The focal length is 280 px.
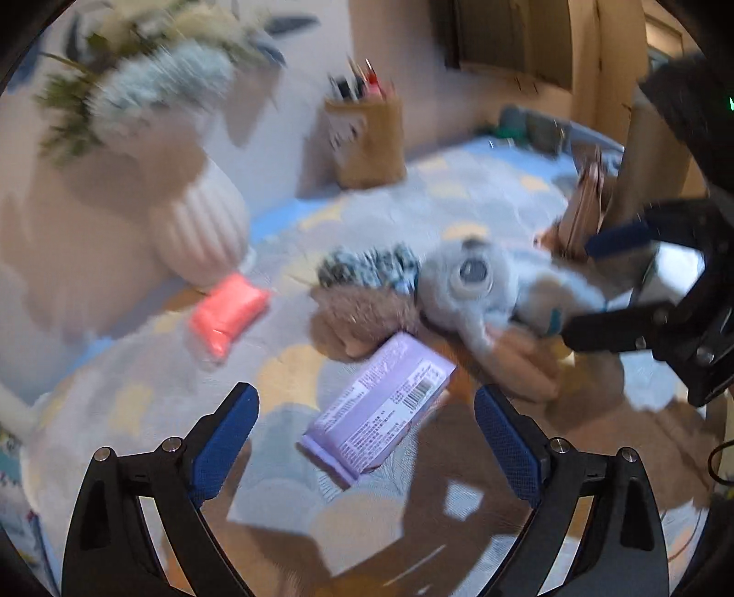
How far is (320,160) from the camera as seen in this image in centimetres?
34.0

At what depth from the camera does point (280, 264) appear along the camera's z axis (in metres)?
0.240

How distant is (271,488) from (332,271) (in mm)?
138

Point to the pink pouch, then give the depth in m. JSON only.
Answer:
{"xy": [227, 315], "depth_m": 0.182}

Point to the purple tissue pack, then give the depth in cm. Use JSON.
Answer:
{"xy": [381, 409], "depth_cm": 13.2}

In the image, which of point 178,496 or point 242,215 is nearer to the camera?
point 178,496

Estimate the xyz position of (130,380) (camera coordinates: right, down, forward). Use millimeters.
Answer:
(-200, 63, 174)

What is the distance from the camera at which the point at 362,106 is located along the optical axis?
24.8cm

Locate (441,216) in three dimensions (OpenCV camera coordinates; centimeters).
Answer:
(7.8, -9.0, 26.6)

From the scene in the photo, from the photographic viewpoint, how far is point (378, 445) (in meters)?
0.122

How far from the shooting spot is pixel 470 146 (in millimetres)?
438

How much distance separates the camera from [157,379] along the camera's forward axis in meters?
0.174

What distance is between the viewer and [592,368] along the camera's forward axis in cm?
14.5

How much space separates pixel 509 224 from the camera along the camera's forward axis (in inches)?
9.93

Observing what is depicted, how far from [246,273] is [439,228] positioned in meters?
0.185

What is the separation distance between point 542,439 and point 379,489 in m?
0.089

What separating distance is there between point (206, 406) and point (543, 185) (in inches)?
18.15

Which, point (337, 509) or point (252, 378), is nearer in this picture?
point (337, 509)

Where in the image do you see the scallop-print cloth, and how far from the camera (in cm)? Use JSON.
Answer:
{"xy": [482, 193], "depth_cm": 29.5}
